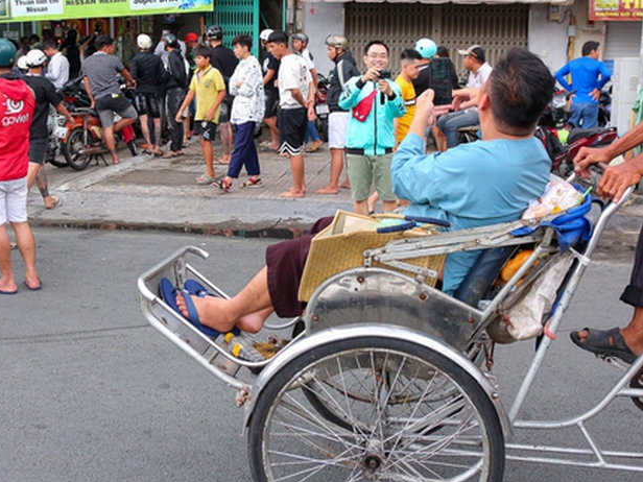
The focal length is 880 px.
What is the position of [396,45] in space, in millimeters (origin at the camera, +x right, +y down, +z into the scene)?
(1269, -3322, 14893)

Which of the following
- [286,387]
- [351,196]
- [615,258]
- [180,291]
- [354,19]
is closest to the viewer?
[286,387]

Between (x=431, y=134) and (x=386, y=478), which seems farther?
(x=431, y=134)

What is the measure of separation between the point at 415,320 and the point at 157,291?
3.65ft

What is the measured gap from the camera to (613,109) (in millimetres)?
11776

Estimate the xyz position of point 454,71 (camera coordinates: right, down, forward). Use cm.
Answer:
(207, -263, 1360)

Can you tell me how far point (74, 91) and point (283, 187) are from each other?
4.14 m

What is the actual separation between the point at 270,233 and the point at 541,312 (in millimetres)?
5474

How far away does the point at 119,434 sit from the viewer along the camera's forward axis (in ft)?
13.2

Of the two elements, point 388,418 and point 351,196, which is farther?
point 351,196

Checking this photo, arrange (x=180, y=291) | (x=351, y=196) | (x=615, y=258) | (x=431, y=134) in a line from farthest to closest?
(x=431, y=134)
(x=351, y=196)
(x=615, y=258)
(x=180, y=291)

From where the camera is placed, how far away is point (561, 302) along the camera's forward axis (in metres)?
2.95

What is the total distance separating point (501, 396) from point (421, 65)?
177 inches

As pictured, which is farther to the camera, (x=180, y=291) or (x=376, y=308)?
(x=180, y=291)

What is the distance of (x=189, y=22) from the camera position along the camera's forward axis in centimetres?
1590

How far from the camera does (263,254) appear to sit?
24.3 ft

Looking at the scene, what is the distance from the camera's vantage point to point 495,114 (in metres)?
3.01

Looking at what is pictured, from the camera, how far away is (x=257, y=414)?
2.94 m

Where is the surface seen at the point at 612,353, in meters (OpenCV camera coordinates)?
(1.07, 0.41, 3.19)

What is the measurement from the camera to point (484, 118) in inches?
121

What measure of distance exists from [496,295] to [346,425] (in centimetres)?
108

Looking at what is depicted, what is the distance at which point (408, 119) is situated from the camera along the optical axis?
862cm

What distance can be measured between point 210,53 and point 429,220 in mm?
8467
